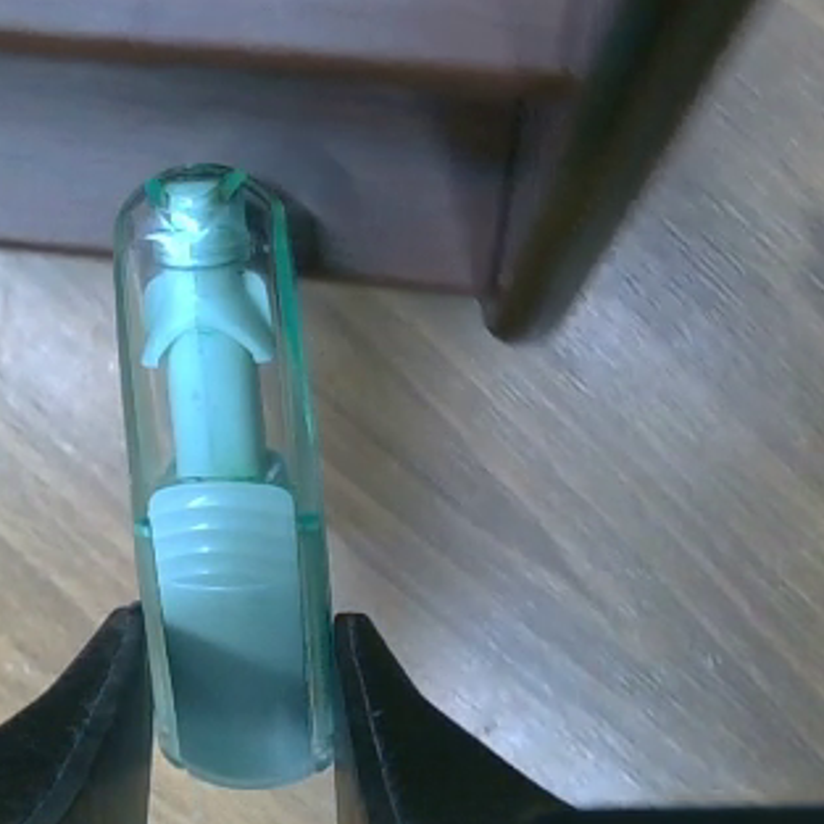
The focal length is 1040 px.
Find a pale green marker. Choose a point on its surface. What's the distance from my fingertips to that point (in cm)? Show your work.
Where the fingertips would meet: pixel (246, 637), depth ≈ 14.9 cm
Pale green marker: pixel (225, 469), depth ≈ 12.5 cm
Forward = object depth − fingertip depth = 12.5 − 14.9 = -2.4 cm
Right of the fingertips ≈ -0.2 cm
Down from the fingertips ≈ -2.3 cm
Total distance = √(forward² + right² + down²) = √((-2.4)² + (-0.2)² + (-2.3)²) = 3.3 cm
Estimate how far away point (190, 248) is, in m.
0.12
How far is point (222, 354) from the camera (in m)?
0.12
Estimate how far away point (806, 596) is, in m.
0.19
